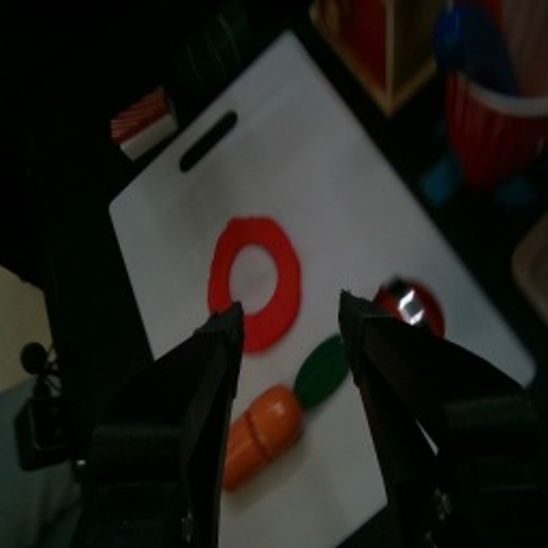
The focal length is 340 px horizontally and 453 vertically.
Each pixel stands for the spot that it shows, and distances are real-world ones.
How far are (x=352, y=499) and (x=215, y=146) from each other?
30.4 cm

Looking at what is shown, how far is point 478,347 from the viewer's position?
251mm

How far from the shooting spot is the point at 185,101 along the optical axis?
427 millimetres

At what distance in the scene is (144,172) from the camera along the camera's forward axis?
42.2 cm

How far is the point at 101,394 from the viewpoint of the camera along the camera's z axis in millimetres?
367

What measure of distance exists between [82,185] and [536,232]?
51.2 centimetres

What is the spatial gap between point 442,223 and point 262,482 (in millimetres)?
224

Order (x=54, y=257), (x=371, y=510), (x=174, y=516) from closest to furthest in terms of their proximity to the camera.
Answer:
(x=174, y=516) < (x=371, y=510) < (x=54, y=257)

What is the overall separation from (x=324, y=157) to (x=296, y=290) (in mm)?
107

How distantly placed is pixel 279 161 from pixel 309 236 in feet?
0.248

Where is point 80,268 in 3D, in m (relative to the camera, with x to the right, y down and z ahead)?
(-0.246, -0.006, 0.424)

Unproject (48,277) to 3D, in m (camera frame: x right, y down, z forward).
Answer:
(-0.299, 0.002, 0.443)

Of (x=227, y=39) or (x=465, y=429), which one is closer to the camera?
(x=465, y=429)

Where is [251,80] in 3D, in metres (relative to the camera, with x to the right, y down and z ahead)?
(-0.026, -0.173, 0.396)

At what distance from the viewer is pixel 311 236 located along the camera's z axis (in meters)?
0.321

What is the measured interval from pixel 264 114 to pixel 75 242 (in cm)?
27.7

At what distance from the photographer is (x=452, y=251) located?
272 mm

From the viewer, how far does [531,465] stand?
7.0 centimetres

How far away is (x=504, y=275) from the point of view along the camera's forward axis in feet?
0.839

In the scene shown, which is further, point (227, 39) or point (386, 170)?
point (227, 39)

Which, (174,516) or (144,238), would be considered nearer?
(174,516)

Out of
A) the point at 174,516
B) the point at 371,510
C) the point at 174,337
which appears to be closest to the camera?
the point at 174,516

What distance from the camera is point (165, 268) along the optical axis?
0.373m
